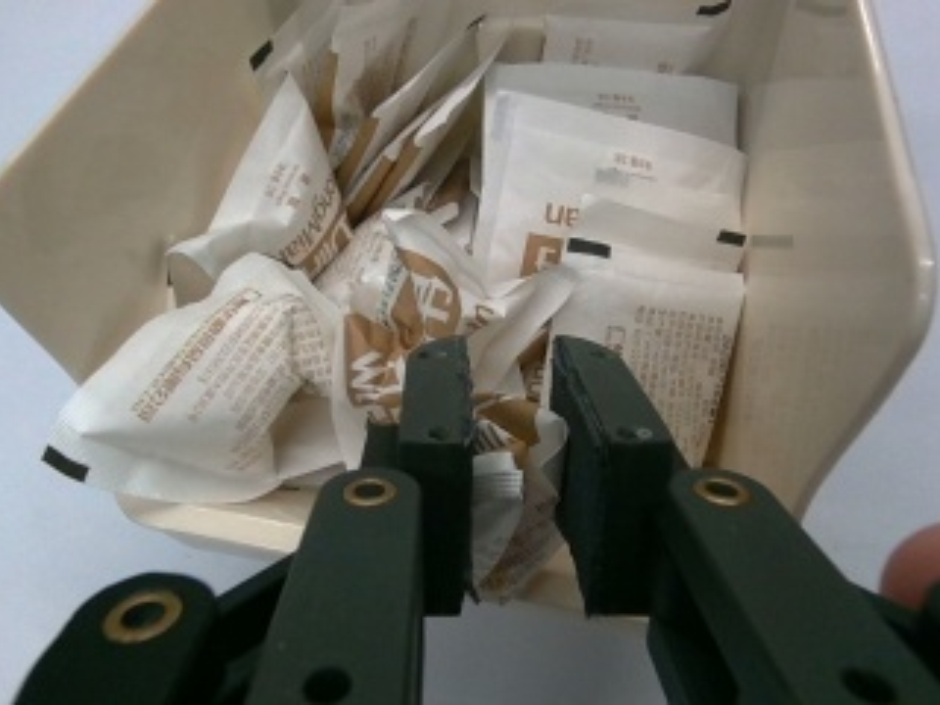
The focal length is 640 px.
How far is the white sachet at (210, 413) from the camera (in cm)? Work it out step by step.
Real size ≈ 4.3 cm
Edge pixels: (148, 323), (265, 492)
Size in pixels = √((265 - 148)² + (492 - 323)²) = 206 px
Depth = focal length × real size / size in pixels = 640 × 4.3 / 206 = 13.4 cm
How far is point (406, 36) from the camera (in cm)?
17.0
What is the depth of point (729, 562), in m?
0.06
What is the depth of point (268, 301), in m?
0.13
